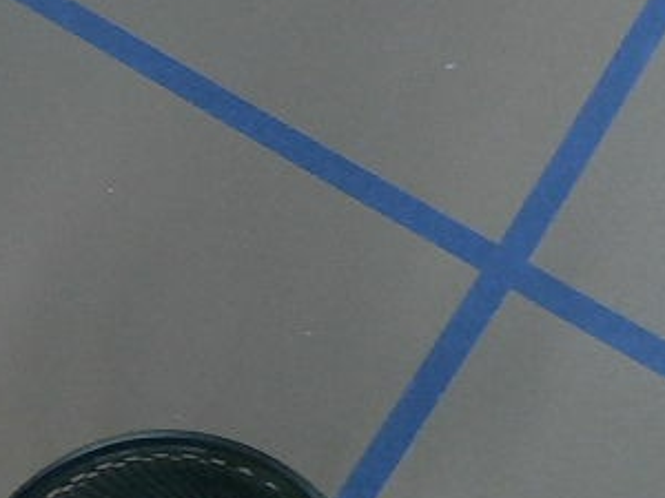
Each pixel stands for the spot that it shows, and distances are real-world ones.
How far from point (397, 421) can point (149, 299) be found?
3.35 inches

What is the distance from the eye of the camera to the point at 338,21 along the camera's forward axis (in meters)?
0.350

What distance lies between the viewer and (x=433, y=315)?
12.47 inches

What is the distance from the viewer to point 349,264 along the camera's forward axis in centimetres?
32.2

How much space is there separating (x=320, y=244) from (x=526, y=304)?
0.213ft

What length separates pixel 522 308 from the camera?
0.318 metres

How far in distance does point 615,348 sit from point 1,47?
0.724ft

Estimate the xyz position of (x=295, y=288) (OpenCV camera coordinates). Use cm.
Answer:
(-1.1, 1.2, 31.9)

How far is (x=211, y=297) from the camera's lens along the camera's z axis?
31.8 centimetres

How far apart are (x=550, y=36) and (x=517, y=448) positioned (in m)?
0.134

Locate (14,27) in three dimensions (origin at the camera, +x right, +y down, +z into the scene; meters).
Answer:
(-0.108, -0.075, 0.349)

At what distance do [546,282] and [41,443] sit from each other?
0.529 feet

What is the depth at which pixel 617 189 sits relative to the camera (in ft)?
1.084

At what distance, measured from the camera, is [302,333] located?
0.314m

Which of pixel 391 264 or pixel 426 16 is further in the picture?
pixel 426 16

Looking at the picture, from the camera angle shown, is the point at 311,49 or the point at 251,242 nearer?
the point at 251,242

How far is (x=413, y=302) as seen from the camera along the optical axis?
31.8cm

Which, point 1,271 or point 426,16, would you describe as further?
point 426,16

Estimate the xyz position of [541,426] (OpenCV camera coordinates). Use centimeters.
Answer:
(6.1, 5.2, 30.6)

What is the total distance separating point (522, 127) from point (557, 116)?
0.46 inches

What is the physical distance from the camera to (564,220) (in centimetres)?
32.7
